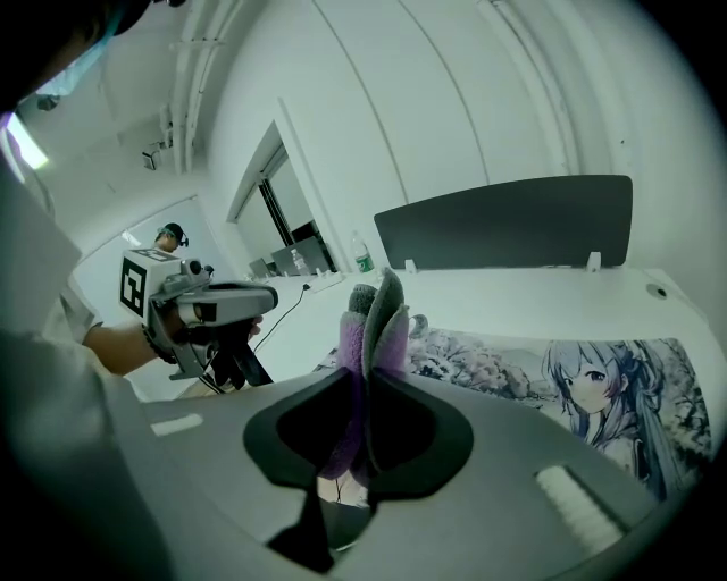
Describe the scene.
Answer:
A gripper with black jaws holds a folded purple and grey cloth over a white table in a pale room. An illustrated mat lies on the table, with a dark divider and a bottle toward the back. On the left, a hand holds another gripper device, and a person wearing something dark on their head is in the background.
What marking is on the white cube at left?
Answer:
A black-and-white square marker
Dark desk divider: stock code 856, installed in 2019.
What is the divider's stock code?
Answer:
The divider's stock code is 856.
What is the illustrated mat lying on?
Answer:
The white table
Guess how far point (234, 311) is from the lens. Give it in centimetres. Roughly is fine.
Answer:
14 cm.
